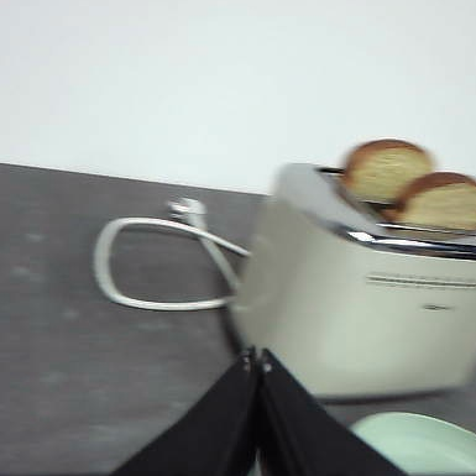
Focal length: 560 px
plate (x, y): (433, 443)
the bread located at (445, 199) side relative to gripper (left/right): Right
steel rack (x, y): Can't see any steel rack
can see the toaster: Y
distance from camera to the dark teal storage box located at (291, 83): Not visible
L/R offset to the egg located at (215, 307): Can't see any egg
